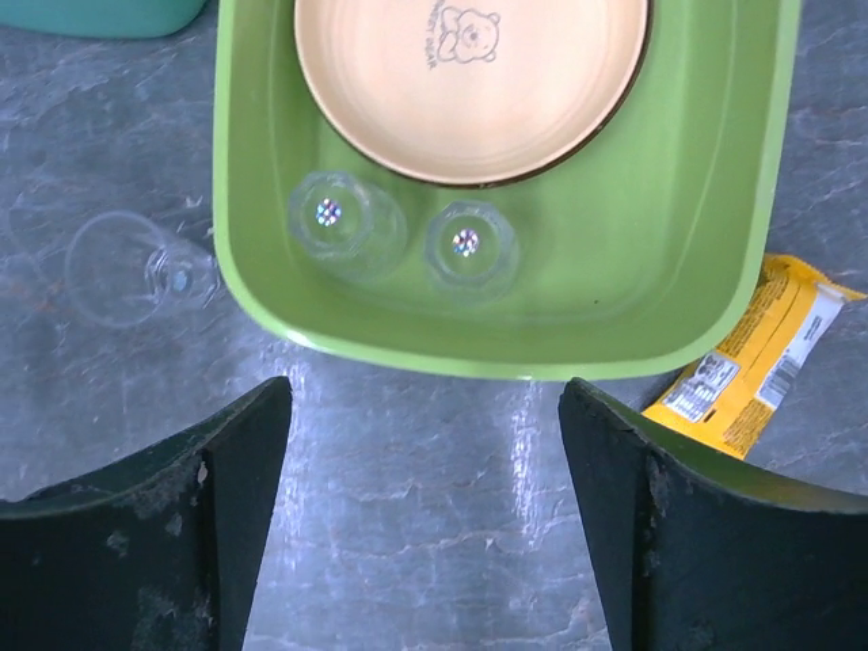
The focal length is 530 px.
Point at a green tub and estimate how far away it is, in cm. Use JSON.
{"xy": [640, 231], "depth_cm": 33.0}
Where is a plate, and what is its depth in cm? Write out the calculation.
Pixel: (475, 91)
Endpoints: (312, 92), (627, 92)
Size in the image = 627 − 312 = 315 px
True size ≈ 17.7 cm
Depth = focal length × true size ÷ size in the image = 530 × 17.7 ÷ 315 = 29.8 cm
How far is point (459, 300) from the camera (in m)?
0.34
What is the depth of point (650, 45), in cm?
32.8
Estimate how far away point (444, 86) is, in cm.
32.3
